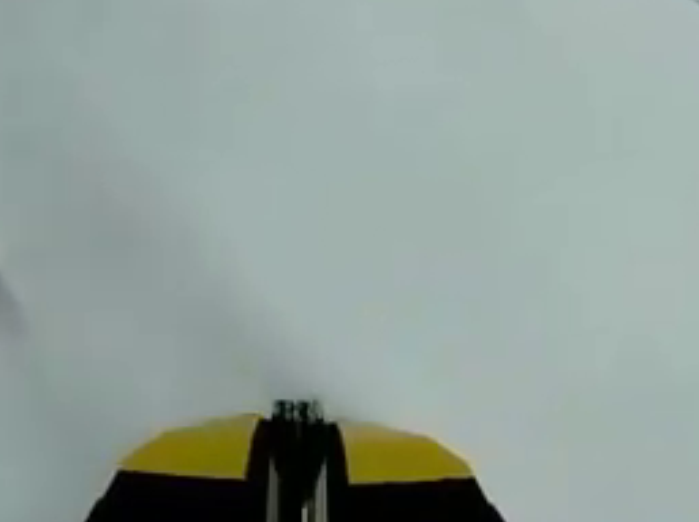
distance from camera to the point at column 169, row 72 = 0.184 metres.
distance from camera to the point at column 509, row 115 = 0.189 metres.
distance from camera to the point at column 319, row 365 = 0.151 metres.
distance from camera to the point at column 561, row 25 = 0.210 metres.
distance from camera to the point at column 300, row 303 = 0.158 metres.
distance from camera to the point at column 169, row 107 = 0.178 metres.
